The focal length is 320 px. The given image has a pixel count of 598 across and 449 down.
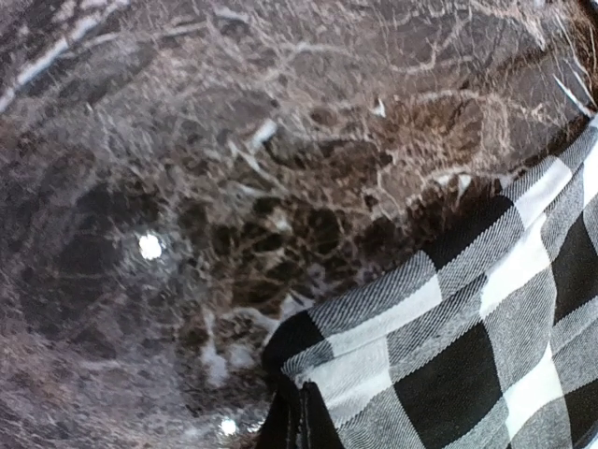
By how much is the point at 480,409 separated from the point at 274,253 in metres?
0.111

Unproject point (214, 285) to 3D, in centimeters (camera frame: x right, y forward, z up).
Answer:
(-2.3, 9.3, -1.8)

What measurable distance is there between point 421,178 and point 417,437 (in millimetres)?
99

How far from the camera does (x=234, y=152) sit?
91mm

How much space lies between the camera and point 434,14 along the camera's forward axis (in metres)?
0.096

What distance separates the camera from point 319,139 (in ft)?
0.308

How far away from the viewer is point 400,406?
0.097 meters

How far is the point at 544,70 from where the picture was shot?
0.341 ft

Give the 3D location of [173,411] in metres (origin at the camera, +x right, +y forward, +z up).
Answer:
(-0.041, 0.094, -0.065)

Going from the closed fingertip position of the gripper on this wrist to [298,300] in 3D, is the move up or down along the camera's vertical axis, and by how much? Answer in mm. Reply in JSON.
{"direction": "up", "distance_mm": 31}

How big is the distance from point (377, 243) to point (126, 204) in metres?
0.078

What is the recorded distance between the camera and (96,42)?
0.082 metres

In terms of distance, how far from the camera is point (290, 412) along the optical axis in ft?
0.244

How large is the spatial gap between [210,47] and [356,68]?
0.154 feet

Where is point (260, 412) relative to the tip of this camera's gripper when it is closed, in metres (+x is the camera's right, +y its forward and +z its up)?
(-0.013, 0.005, -0.010)

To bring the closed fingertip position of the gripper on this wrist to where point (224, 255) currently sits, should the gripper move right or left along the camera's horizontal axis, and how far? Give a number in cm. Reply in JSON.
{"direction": "left", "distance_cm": 2.2}

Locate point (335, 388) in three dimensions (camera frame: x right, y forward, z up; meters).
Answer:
(0.014, 0.091, -0.051)

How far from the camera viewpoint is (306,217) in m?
0.095

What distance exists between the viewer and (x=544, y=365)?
0.363ft

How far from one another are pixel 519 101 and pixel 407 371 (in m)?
0.115

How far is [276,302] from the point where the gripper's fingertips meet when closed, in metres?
0.032

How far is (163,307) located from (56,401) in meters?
0.068
